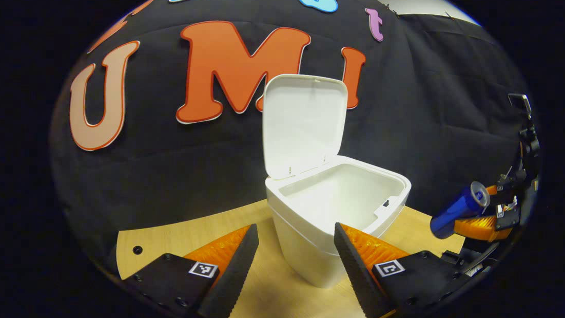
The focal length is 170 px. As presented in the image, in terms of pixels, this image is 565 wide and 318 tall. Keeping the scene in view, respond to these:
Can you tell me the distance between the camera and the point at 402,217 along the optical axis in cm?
44.2

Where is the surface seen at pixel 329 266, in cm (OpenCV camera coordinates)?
(6.2, 17.0, 17.5)

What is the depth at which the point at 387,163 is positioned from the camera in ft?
2.134

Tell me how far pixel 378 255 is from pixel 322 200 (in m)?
0.292

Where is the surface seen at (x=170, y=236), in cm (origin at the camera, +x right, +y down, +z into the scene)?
(-35.5, 27.4, 37.1)

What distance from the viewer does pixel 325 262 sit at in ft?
0.579

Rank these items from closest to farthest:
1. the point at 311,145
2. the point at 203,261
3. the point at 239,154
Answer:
the point at 203,261, the point at 311,145, the point at 239,154

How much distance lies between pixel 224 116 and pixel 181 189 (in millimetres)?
259

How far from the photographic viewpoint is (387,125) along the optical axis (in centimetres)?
61.8

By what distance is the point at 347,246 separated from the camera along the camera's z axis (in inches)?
3.85

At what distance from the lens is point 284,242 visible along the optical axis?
0.281 m

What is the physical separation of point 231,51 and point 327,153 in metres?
0.349

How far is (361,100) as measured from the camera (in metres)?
0.608

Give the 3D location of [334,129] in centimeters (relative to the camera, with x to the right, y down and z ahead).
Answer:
(10.4, -6.8, 31.3)

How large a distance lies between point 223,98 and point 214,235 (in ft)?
1.396

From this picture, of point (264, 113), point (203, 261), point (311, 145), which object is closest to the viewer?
point (203, 261)

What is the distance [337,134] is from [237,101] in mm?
252

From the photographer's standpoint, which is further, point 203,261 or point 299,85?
point 299,85

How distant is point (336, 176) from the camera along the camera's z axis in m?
0.349

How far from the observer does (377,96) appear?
24.22 inches

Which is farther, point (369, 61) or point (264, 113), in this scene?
point (369, 61)

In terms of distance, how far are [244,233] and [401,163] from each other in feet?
2.458

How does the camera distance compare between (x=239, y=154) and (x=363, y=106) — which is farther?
(x=363, y=106)
